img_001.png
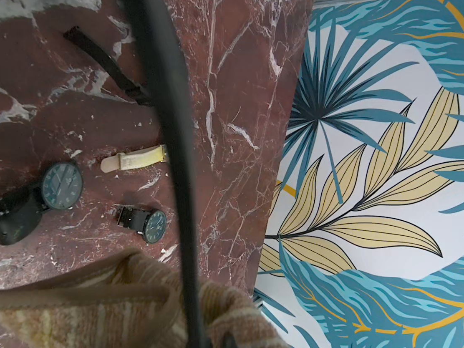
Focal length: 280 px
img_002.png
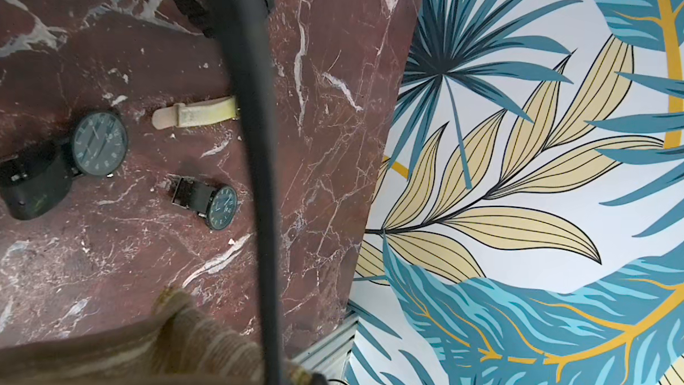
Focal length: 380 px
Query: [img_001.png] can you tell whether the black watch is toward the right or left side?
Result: Left.
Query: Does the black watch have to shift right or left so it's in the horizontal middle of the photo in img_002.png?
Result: Right.
